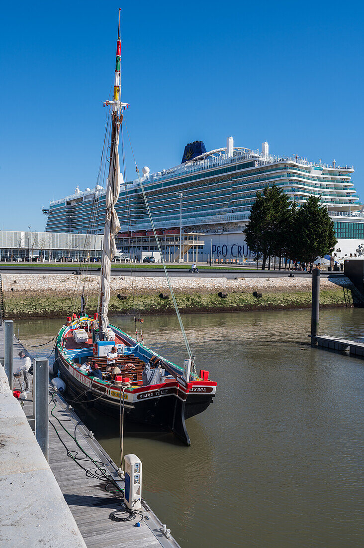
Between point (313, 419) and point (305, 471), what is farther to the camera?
point (313, 419)

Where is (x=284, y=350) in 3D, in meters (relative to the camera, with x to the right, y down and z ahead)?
(5.04, 3.79, 21.80)

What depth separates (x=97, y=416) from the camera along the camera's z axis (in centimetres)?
1227

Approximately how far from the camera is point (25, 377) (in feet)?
39.0

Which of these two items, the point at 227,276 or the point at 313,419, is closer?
the point at 313,419

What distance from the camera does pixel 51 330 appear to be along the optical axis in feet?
87.4

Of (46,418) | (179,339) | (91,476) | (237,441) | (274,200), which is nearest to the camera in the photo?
(46,418)

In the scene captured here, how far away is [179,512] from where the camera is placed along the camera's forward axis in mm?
7781

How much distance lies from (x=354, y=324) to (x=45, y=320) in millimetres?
21902

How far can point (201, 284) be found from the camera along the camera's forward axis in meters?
39.7

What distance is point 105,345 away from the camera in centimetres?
1468

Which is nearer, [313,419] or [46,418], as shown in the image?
[46,418]

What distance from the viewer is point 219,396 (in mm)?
14117

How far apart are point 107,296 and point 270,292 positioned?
2832 centimetres

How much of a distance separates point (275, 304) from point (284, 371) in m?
23.4

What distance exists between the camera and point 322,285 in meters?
45.8

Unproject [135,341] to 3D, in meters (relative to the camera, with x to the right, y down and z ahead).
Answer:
(-1.66, 2.41, 15.80)

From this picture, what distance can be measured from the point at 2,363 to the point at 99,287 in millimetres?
25858

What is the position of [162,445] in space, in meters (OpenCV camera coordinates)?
(-0.46, 4.10, 10.58)

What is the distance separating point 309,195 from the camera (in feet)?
233

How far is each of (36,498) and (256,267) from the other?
2487 inches

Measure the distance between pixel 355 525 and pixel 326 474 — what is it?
1.75 metres

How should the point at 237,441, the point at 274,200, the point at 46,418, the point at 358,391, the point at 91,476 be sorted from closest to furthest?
1. the point at 46,418
2. the point at 91,476
3. the point at 237,441
4. the point at 358,391
5. the point at 274,200
